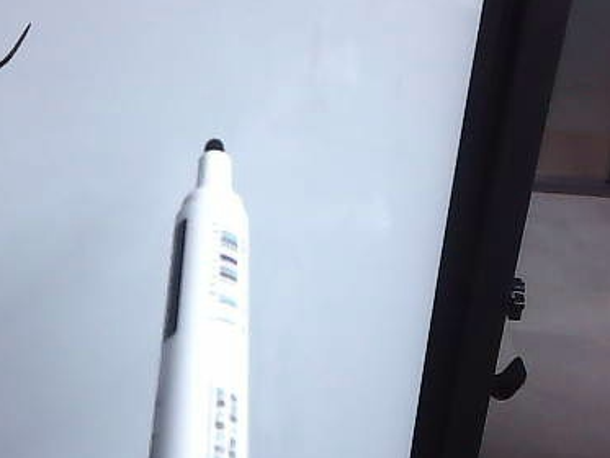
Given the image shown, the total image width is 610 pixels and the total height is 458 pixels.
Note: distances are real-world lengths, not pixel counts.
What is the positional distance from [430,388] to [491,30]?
20.7cm

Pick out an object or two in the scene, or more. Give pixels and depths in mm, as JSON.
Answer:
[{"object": "marker pen", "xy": [205, 357], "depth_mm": 118}]

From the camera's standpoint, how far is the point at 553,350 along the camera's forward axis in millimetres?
1993

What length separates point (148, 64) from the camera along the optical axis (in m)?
0.383

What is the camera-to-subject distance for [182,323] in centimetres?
12.2

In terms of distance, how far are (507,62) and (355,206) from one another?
10.6cm

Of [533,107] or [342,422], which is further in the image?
[342,422]

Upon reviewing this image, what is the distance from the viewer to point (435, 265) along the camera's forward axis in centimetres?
42.3

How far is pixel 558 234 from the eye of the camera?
2.727m

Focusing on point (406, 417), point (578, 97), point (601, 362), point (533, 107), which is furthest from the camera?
point (578, 97)

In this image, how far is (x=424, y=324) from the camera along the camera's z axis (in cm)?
43.8

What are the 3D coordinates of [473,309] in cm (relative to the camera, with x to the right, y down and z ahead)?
(9.0, 4.4, 40.5)

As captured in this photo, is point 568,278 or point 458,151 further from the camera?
point 568,278

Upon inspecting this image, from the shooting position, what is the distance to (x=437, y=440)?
45.7cm

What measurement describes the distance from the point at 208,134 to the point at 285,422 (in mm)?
191

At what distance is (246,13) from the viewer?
373mm

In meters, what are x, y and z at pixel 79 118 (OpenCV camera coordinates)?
(-0.121, -0.059, 0.394)

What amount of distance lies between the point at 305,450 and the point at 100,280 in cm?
17.1
